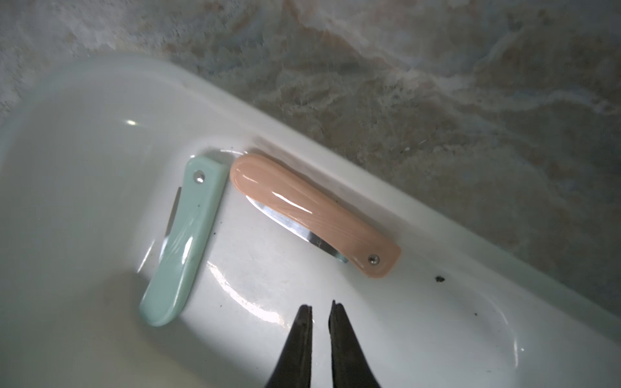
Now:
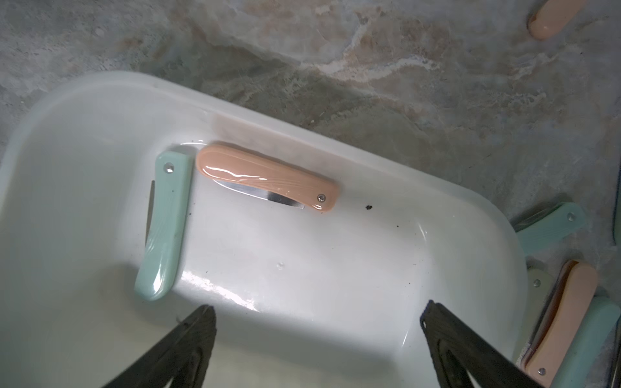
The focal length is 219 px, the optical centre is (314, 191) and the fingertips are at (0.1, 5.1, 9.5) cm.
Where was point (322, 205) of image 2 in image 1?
[373, 268]
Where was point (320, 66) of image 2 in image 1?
[435, 78]
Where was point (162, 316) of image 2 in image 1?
[164, 345]
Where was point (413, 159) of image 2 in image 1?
[539, 235]
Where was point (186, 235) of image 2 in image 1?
[205, 258]
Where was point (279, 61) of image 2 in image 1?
[382, 62]
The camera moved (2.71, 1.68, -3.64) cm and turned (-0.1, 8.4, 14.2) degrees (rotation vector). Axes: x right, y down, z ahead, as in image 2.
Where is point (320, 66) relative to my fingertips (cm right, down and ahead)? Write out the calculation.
Match in image 1: (435, 78)
Lens distortion: small
With the camera's turn undone = (435, 78) rotated by (0.1, -8.4, -14.2) degrees = (368, 63)
Disparity in x = 368 - 320 = 48 px
Pixels from centre = 368 - 314 = 54 px
Depth = (focal length · move right - pixels from centre · move ahead) / disparity = (219 · 2.71 - 54 · (-3.64)) / 48 = (593.49 - (-196.56)) / 48 = 790.05 / 48 = 16.5 cm
Right of the camera ≈ 0.4 cm
Down from the camera ≈ -8.8 cm
From the fingertips = (right, down, depth) - fingertips = (0.4, -8.8, 16.5) - (0.1, 5.1, 9.5) = (0.3, -13.9, 7.0) cm
Would the fingertips close on that exact spot? no
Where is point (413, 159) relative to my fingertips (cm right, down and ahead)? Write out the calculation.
Match in image 1: (539, 235)
Lens distortion: small
With the camera's turn undone = (539, 235) rotated by (0.1, -8.4, -14.2) degrees = (485, 183)
Disparity in x = 485 - 413 = 72 px
Pixels from centre = 485 - 314 = 171 px
Depth = (focal length · move right - pixels from centre · move ahead) / disparity = (219 · 2.71 - 171 · (-3.64)) / 72 = (593.49 - (-622.44)) / 72 = 1215.93 / 72 = 16.9 cm
Right of the camera ≈ 7.7 cm
Down from the camera ≈ -2.3 cm
From the fingertips = (right, down, depth) - fingertips = (7.7, -2.3, 16.9) - (0.1, 5.1, 9.5) = (7.6, -7.4, 7.4) cm
Would the fingertips close on that exact spot? no
